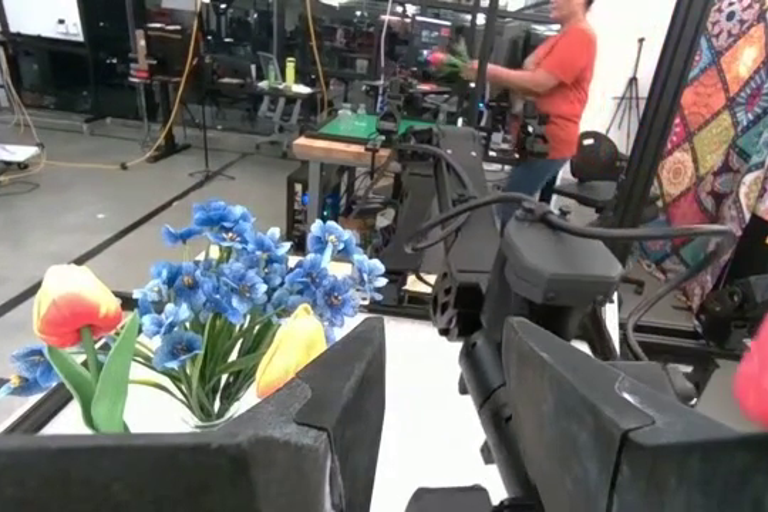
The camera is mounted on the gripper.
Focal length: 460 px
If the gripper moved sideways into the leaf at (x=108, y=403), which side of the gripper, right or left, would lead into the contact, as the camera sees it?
Left
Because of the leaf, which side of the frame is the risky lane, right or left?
Left
